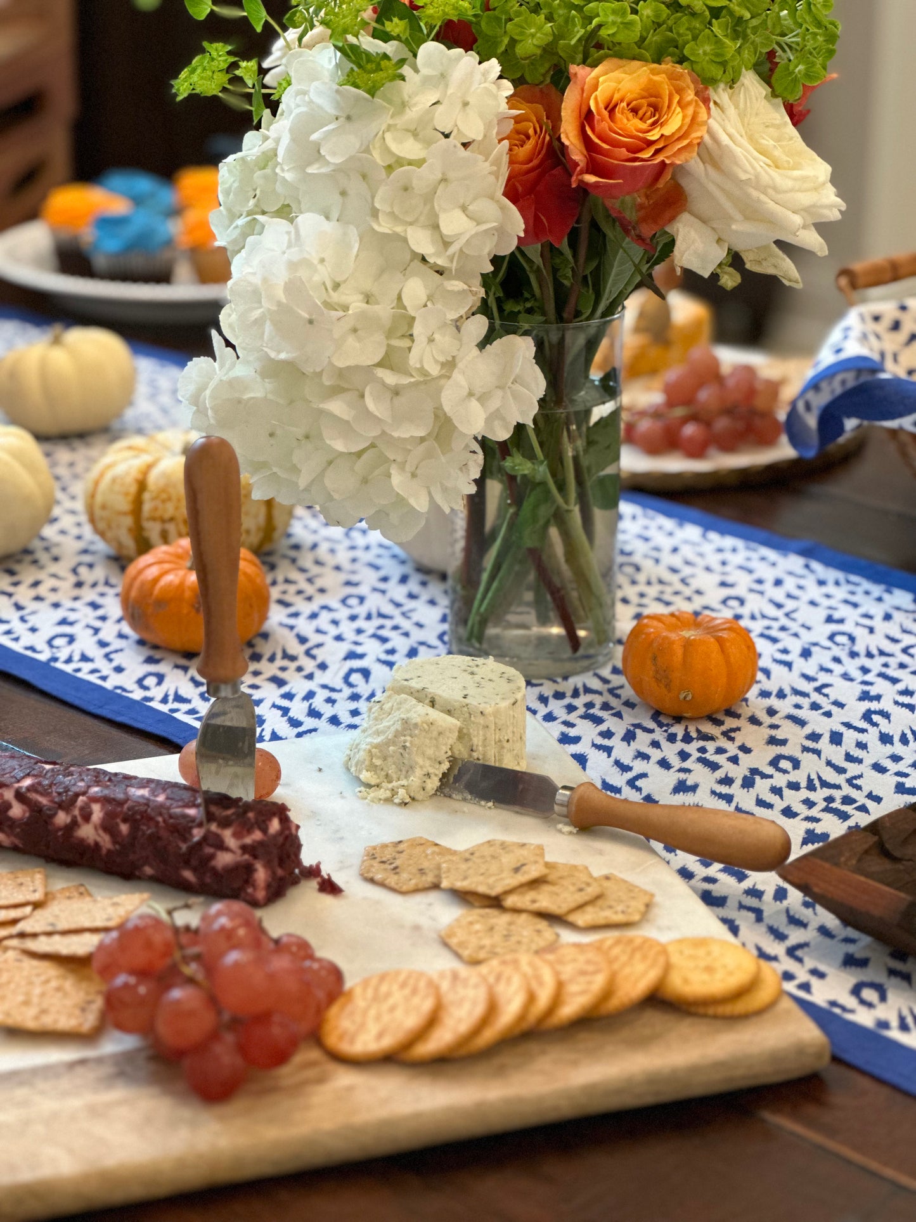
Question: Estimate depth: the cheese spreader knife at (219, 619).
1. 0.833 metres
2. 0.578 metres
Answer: 1

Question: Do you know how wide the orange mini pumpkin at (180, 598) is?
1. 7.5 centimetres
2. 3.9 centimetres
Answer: 1

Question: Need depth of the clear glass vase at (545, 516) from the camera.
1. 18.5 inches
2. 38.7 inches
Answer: 2

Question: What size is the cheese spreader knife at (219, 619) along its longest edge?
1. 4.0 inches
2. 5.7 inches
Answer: 2

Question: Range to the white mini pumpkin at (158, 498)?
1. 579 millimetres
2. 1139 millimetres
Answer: 2

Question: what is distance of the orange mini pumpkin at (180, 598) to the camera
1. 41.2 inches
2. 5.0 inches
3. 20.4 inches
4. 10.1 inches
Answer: 1

